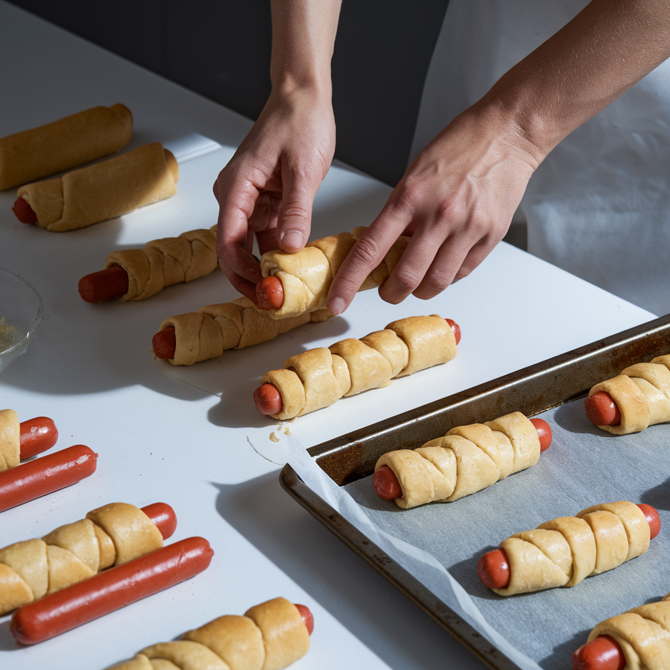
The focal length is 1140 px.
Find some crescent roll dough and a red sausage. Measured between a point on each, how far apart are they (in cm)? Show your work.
Crescent roll dough: pixel (360, 364), depth ≈ 73.9 cm
Red sausage: pixel (110, 589), depth ≈ 58.6 cm
Difference in the image plane ≈ 17.4 cm
Depth difference = 73.9 - 58.6 = 15.3 cm
Straight-line distance = √(difference in the image plane² + depth difference²) = √(17.4² + 15.3²) = 23.2 cm
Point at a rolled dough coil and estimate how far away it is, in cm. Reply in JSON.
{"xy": [103, 189], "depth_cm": 90.2}
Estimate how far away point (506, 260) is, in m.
0.897
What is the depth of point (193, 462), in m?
0.693
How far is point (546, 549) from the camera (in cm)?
63.0
